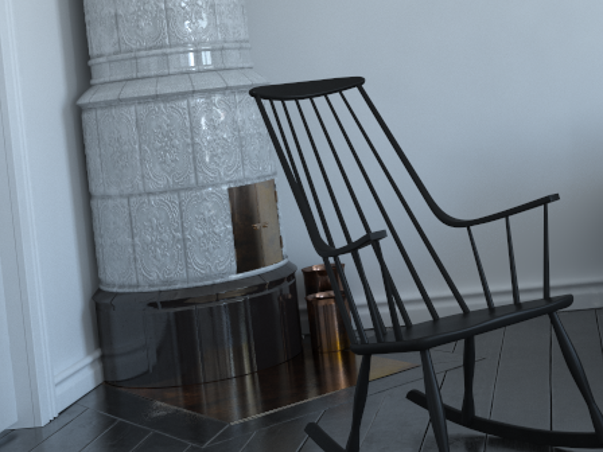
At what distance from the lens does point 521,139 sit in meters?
4.66

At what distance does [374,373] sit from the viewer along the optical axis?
13.5ft

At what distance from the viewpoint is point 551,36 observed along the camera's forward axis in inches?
180

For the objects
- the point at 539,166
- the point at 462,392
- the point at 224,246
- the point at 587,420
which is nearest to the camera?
the point at 587,420

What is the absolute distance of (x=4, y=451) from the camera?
3800mm

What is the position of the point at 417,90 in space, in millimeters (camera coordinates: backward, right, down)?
(-4717, 465, -539)

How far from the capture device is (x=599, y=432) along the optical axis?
2.93 m

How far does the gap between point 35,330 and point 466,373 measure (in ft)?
4.99

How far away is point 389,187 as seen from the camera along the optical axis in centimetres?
479

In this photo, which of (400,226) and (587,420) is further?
(400,226)

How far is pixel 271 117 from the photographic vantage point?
457 centimetres

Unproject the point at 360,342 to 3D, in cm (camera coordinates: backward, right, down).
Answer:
(-302, 15, 29)

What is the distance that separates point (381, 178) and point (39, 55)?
4.66 ft

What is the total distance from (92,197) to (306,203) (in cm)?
155

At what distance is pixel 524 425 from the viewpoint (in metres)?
3.30

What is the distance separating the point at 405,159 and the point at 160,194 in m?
1.22

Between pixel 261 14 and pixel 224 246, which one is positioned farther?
pixel 261 14

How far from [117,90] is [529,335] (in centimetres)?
173

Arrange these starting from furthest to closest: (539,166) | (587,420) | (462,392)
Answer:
1. (539,166)
2. (462,392)
3. (587,420)

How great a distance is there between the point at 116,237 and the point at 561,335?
1944mm

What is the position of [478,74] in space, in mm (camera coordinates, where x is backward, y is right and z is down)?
(-4655, 703, -598)

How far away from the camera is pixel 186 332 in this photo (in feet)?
14.1

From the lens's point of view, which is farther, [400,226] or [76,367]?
[400,226]
